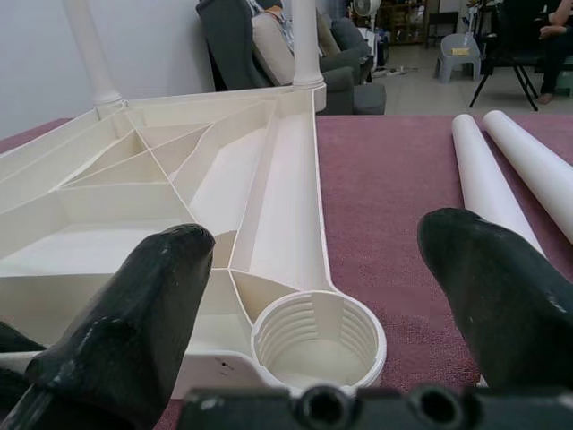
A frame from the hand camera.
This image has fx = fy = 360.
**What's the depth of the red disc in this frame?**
Not found.

**If you measured straight from the threaded socket located at <315, 336> to pixel <102, 124> with a ruler, what would you get?**
449 millimetres.

**hey which is further back, pixel <348, 167> or pixel <525, 206>**
Pixel <348, 167>.

